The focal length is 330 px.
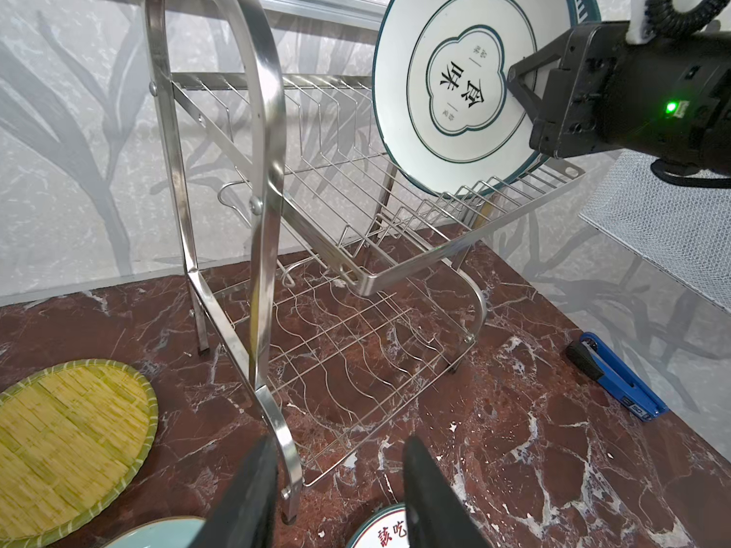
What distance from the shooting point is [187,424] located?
385mm

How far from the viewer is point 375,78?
0.338 metres

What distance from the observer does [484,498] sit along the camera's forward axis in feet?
1.370

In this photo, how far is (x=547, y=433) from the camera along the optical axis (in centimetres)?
50.7

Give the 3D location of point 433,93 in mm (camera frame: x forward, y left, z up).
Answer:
(340, -68, 174)

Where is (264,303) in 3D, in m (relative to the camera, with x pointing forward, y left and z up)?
(0.216, 0.068, -0.018)

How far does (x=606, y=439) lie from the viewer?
0.528 m

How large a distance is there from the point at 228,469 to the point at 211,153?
41.2 cm

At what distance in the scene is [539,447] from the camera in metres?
0.488

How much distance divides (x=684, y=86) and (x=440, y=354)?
1.454ft

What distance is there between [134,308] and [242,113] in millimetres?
320

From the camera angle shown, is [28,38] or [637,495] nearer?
[28,38]

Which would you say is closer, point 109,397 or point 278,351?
point 109,397

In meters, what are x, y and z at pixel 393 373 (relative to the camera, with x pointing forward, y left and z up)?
(0.513, -0.042, -0.143)

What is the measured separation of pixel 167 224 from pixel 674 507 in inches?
32.86

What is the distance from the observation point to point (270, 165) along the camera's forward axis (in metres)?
0.155

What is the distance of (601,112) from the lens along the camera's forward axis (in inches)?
8.09

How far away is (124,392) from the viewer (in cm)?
37.4

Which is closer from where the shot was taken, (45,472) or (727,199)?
(45,472)

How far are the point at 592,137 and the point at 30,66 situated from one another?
537mm

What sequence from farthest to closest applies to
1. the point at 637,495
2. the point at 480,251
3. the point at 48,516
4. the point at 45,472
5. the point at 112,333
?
the point at 480,251
the point at 637,495
the point at 112,333
the point at 45,472
the point at 48,516

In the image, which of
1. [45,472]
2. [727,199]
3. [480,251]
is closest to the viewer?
[45,472]

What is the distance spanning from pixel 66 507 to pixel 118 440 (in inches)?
2.45
